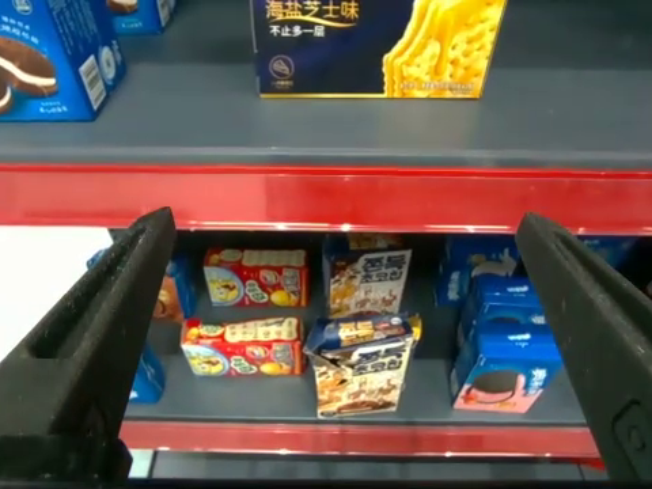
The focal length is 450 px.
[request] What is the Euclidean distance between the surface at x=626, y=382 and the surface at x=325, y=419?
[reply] 20.3 in.
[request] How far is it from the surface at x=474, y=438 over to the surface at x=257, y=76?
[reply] 20.3 in.
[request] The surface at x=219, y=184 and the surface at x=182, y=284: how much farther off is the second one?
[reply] 13.5 in.
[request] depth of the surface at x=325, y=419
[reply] 22.0 in.
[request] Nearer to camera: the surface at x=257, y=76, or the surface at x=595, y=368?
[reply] The surface at x=595, y=368.
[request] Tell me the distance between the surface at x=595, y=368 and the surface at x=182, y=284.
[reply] 22.8 in.
